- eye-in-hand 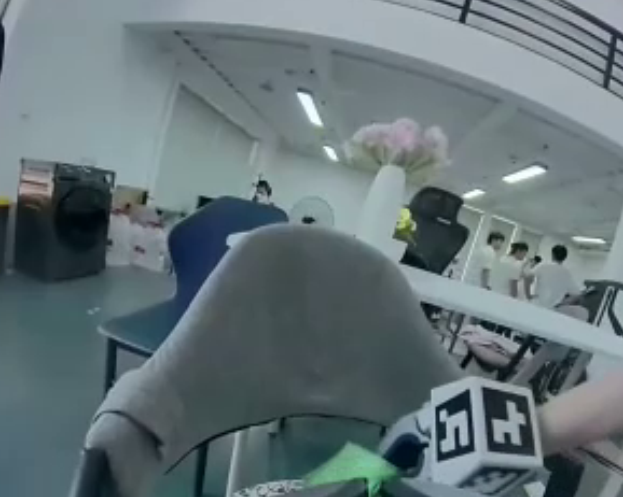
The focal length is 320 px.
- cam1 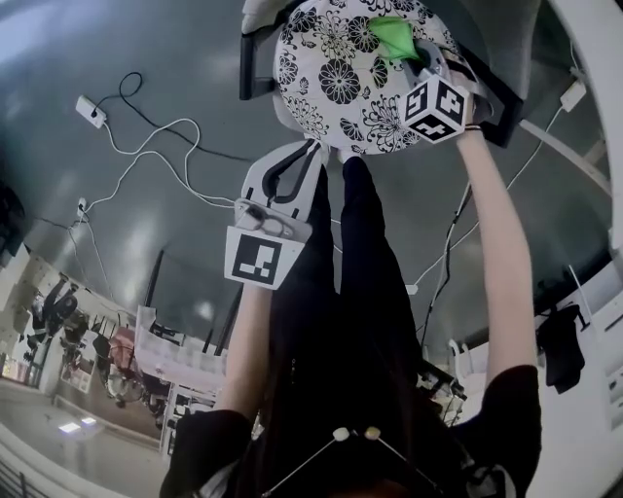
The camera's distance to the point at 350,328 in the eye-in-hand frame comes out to 0.45 meters.
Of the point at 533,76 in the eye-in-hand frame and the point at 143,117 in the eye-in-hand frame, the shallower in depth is the point at 533,76 in the eye-in-hand frame.
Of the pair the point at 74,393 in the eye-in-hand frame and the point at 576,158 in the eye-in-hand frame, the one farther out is the point at 576,158 in the eye-in-hand frame.
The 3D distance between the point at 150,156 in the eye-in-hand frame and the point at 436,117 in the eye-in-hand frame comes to 3.55 meters.
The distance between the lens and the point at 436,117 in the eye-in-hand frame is 3.90 meters.
